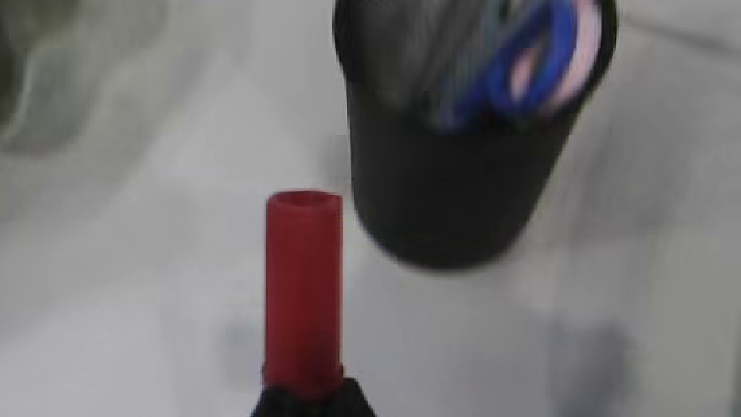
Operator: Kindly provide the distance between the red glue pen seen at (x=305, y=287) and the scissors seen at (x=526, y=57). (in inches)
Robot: 5.3 inches
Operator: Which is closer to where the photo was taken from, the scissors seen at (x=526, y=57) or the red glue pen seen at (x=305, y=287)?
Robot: the red glue pen
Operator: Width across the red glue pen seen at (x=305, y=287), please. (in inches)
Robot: 0.5 inches
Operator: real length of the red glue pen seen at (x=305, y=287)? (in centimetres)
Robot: 3.3 centimetres
